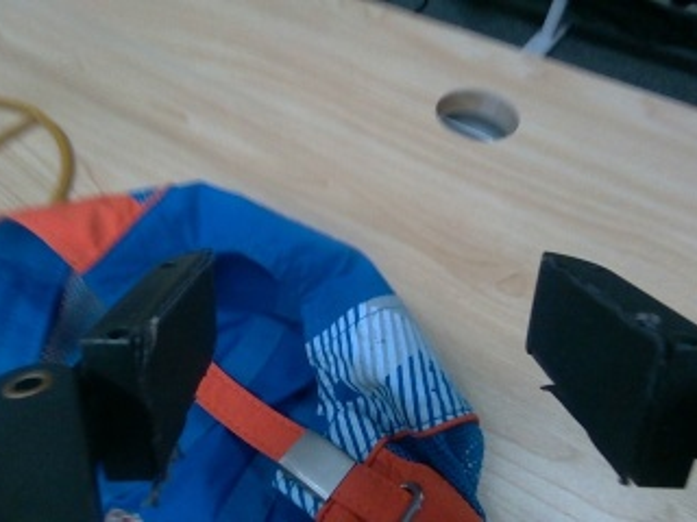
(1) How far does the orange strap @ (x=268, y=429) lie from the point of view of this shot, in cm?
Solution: 15.4 centimeters
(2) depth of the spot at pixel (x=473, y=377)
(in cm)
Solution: 19.0 centimeters
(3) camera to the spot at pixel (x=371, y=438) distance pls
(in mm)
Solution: 150 millimeters
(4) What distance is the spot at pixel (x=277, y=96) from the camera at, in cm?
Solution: 29.1 centimeters
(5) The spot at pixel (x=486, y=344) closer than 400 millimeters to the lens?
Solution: yes
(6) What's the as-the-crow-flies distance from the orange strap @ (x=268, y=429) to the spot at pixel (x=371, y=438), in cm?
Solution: 3.4 centimeters
